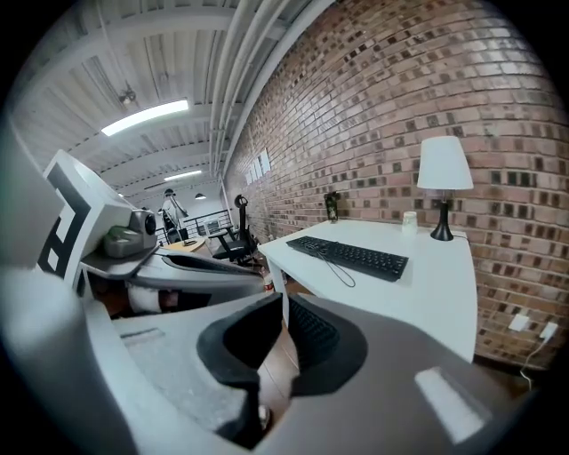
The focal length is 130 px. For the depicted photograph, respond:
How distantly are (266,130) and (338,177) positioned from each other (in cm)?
117.8

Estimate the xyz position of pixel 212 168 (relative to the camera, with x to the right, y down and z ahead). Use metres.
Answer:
(-2.441, -1.946, 4.015)

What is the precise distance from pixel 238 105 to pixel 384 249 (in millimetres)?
2773

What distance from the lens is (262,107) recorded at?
1342 mm

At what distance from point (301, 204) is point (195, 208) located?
4.349 metres

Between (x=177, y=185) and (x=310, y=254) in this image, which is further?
(x=177, y=185)

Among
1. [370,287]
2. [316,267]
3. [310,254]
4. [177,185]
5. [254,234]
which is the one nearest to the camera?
[370,287]

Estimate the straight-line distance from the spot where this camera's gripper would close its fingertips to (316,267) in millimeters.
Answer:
323

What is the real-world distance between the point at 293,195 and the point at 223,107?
1.818 m

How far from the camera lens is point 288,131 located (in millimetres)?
1098

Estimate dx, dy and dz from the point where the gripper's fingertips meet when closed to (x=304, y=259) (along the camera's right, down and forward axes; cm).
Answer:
(7.5, 6.8, 36.0)

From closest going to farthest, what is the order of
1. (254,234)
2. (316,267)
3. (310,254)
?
(316,267) < (310,254) < (254,234)

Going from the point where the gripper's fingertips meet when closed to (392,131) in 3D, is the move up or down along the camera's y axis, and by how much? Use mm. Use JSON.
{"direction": "up", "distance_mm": 507}

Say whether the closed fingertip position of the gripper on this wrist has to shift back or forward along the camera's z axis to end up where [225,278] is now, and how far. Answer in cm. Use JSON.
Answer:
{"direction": "back", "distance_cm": 2.0}

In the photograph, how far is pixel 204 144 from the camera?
3041mm

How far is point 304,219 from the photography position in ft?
4.271

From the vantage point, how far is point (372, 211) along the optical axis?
0.695 m

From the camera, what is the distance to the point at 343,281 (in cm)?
31.0

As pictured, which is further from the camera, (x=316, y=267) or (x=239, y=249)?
(x=239, y=249)

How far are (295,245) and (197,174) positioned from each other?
4.934 meters

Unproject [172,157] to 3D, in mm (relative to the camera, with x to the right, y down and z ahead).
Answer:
(-2959, -1800, 2698)

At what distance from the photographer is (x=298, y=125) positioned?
97.5cm

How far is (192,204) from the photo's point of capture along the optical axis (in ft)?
13.293

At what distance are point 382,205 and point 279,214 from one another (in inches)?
49.22

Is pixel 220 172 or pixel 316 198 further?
pixel 220 172

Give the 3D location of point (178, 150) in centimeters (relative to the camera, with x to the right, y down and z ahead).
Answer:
(-283.6, -200.0, 272.2)

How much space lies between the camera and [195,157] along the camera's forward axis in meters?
3.197
